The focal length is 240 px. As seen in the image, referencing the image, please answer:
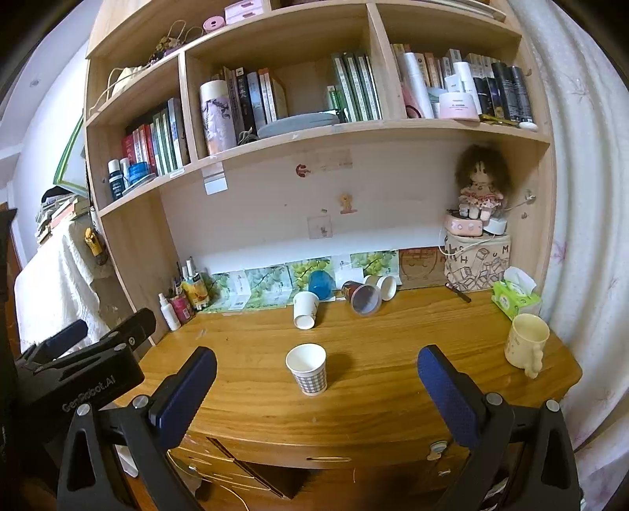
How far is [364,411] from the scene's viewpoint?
0.36 metres

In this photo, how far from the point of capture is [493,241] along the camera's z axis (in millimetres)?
535

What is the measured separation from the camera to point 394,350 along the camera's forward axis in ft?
1.59

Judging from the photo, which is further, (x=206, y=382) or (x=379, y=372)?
(x=379, y=372)

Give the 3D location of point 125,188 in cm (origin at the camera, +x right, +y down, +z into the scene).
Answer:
(-54.8, -25.3, 48.7)

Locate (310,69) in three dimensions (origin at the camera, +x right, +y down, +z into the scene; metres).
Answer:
(-0.025, -0.589, 0.498)

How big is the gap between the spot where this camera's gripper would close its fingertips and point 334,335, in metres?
0.46

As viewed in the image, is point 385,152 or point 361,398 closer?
point 361,398

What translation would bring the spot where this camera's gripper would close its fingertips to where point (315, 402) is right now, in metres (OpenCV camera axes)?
(-0.008, 0.190, 0.273)

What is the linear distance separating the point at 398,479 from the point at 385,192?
1.06 meters

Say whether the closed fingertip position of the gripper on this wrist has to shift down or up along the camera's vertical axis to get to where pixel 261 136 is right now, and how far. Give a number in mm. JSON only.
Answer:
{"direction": "up", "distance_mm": 305}

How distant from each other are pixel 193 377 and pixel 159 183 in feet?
1.58

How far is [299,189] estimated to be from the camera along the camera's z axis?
2.199 ft

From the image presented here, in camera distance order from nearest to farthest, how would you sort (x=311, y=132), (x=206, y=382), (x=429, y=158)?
(x=206, y=382), (x=311, y=132), (x=429, y=158)

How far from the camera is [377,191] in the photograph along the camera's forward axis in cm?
65.3

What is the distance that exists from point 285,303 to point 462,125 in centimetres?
66.1

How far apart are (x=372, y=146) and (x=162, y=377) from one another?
839 mm

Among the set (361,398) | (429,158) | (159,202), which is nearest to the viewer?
(361,398)

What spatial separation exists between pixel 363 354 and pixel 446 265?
1.400ft

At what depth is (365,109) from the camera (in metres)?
0.43

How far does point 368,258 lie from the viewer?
744 millimetres

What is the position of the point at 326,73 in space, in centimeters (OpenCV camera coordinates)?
(2.1, -57.3, 50.0)

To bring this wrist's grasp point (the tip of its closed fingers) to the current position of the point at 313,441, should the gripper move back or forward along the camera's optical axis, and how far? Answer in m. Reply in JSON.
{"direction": "forward", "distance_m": 0.198}

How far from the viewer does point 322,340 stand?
0.56 metres

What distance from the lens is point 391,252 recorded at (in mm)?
728

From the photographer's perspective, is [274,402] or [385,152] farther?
[385,152]

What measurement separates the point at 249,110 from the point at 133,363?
556mm
